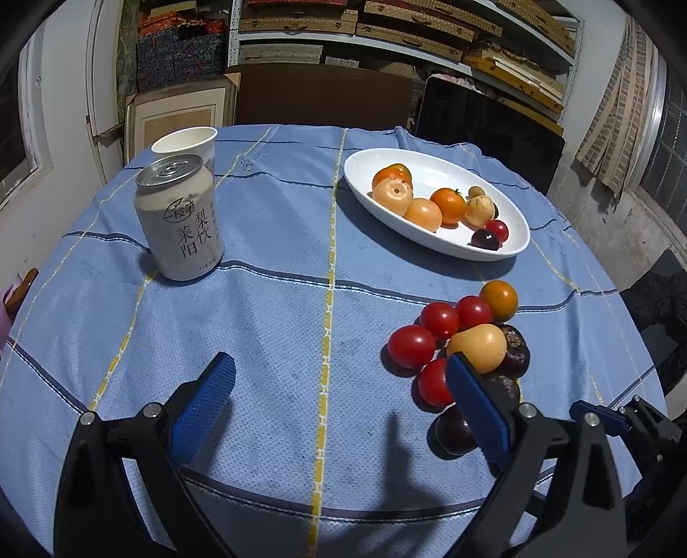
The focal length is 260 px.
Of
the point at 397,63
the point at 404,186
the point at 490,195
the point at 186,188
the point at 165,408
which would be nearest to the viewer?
the point at 165,408

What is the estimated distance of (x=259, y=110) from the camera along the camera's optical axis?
1.01 metres

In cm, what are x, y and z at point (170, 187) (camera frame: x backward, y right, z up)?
(-13.9, -11.1, 6.2)

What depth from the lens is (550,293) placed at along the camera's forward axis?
252 millimetres

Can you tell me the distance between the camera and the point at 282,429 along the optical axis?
0.13 meters

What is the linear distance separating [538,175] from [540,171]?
3.4cm

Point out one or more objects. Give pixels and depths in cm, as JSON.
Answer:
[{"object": "drink can", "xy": [178, 223], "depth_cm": 15.4}, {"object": "paper cup", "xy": [187, 142], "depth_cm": 22.1}, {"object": "white plate", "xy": [434, 241], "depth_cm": 22.4}, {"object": "blue tablecloth", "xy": [266, 326], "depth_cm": 17.8}]

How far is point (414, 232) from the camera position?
0.23 m

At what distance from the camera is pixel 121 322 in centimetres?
15.5

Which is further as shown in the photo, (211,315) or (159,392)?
(211,315)

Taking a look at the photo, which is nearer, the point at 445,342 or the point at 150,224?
the point at 150,224

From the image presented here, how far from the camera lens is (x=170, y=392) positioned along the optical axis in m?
0.13

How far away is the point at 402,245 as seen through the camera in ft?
0.86

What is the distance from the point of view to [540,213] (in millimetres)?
392

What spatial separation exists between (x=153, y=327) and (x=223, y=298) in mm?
62

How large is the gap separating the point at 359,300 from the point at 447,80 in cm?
137.4

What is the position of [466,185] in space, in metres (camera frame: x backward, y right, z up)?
(-0.375, 0.209, 0.160)

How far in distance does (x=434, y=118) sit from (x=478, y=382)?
130.4 centimetres
